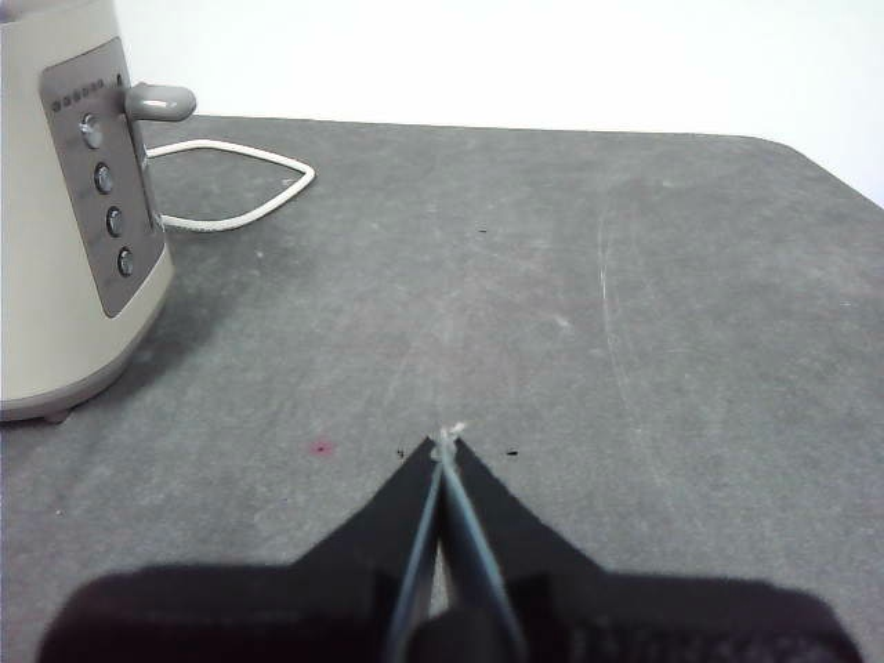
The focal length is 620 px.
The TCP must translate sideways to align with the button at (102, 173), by 6.2 in to the left.
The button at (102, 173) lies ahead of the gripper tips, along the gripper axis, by 6.8 in.
